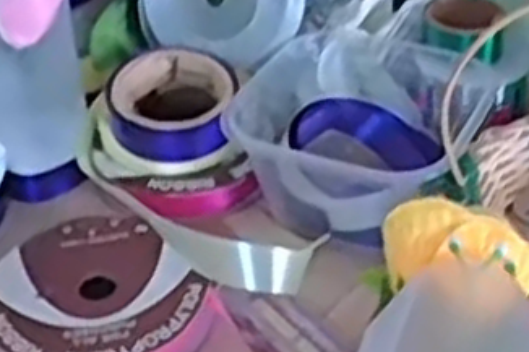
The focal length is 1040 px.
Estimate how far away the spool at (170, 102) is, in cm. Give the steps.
Edges: (103, 92), (236, 92)
Physical size ~ 6.7 cm
Size in the image = 236 - 103 = 133 px
Distance from the camera = focal length * physical size / size in the image = 1040 * 6.7 / 133 = 52.4 cm
